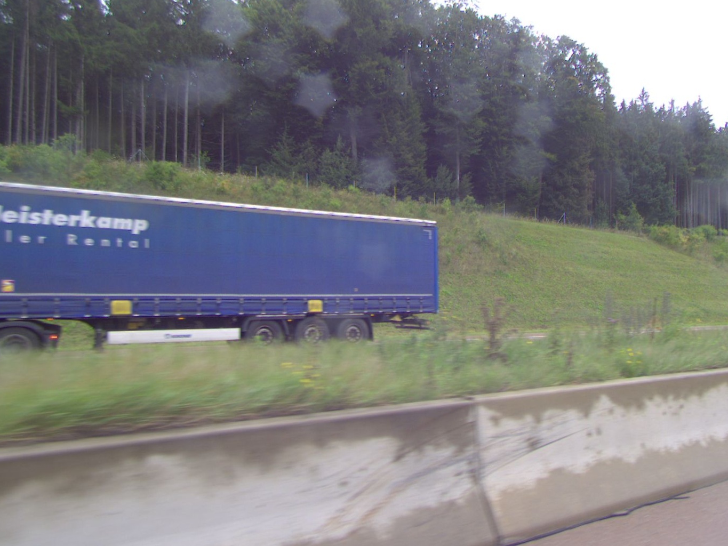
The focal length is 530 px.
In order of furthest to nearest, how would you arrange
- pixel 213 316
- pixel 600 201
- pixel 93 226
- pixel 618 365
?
pixel 600 201 > pixel 213 316 > pixel 93 226 > pixel 618 365

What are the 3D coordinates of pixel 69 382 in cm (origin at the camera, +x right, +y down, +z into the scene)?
(-167, 60, 306)

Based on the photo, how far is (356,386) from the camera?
3.10 m

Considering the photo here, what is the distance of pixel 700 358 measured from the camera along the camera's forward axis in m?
4.76

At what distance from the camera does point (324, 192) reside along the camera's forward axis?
1867 inches

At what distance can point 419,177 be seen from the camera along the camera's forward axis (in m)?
62.6

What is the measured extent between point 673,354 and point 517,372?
197cm

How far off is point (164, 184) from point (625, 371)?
135 feet

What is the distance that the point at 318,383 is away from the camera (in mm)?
3018

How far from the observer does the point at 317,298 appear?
15.2 m

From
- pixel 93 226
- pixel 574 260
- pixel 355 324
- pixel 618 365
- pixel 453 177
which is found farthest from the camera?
pixel 453 177

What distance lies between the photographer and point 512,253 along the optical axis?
149ft

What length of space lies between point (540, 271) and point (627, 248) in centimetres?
2167

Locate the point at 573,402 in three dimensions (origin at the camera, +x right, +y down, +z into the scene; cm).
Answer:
(150, 89, 365)

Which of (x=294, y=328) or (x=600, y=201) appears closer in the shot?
(x=294, y=328)

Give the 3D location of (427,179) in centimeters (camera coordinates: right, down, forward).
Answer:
(856, -1196, 6998)

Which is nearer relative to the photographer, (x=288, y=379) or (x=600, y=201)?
(x=288, y=379)

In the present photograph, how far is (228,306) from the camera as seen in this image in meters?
14.1

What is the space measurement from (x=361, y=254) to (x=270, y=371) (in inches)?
505

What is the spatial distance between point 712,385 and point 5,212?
13.4 meters

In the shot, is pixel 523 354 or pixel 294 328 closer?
pixel 523 354

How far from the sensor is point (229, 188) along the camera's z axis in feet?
144

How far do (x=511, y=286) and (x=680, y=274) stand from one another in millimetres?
27096
